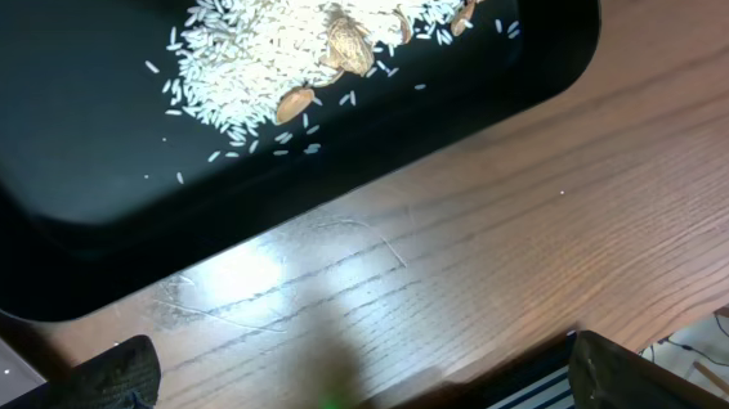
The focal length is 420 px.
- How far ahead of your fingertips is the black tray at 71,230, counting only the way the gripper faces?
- about 104 mm
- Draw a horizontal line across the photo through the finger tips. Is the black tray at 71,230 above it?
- yes
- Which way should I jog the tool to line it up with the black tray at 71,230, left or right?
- left
